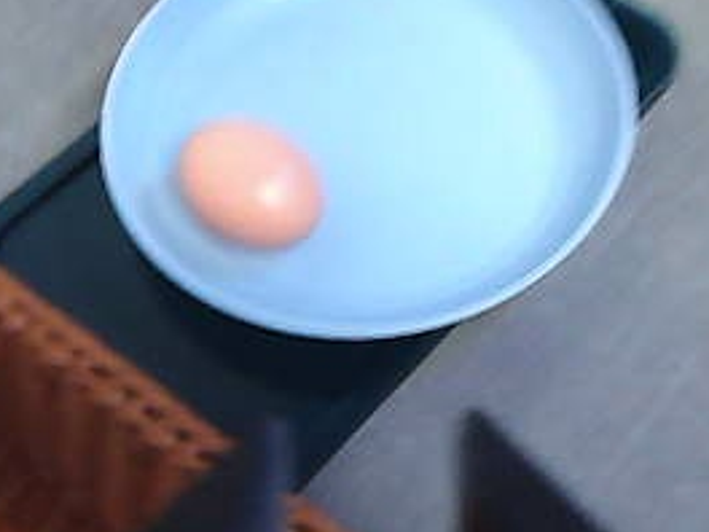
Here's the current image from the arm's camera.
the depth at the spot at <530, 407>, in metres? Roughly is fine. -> About 0.43 metres
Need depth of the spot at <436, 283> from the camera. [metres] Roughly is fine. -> About 0.45 metres
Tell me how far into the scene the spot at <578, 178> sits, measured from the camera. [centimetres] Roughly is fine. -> About 46 centimetres
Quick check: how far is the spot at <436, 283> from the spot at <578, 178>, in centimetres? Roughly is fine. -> About 7 centimetres
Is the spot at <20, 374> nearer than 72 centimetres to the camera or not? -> Yes
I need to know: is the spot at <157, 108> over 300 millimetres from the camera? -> Yes
